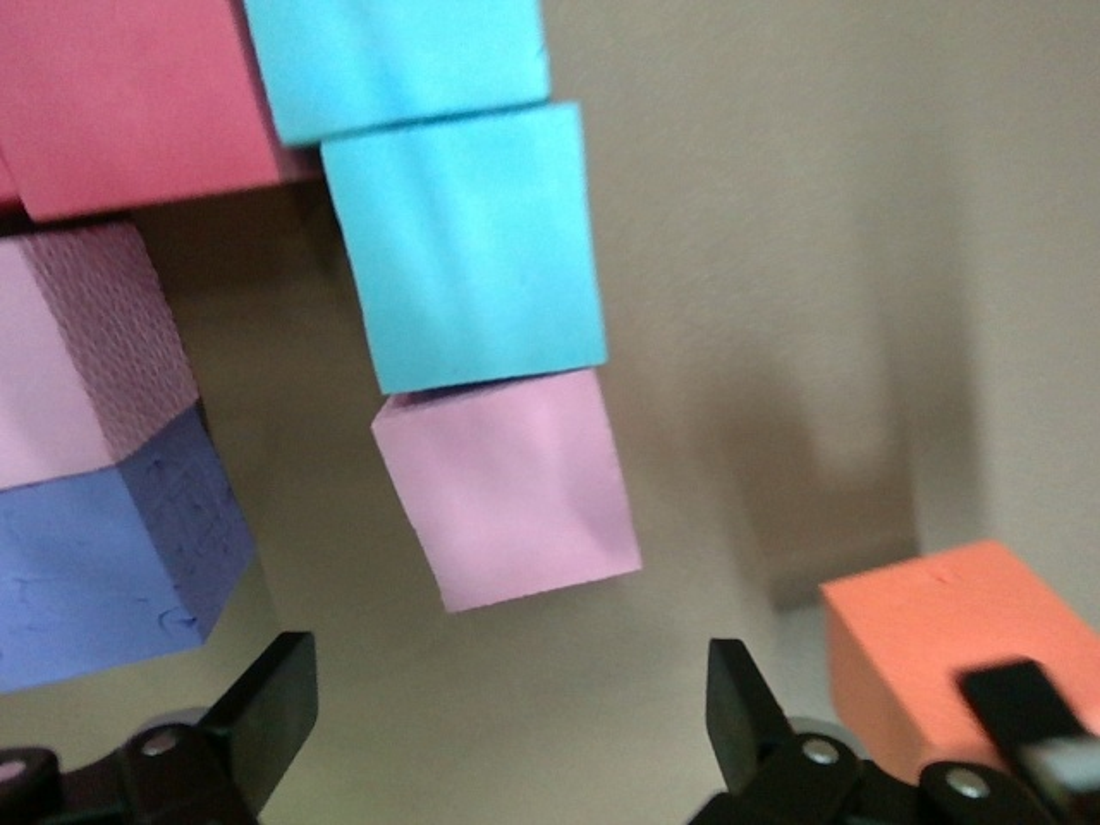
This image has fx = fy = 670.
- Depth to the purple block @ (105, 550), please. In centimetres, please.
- 18.3 cm
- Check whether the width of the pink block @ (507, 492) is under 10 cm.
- Yes
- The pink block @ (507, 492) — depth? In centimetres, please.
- 17.9 cm
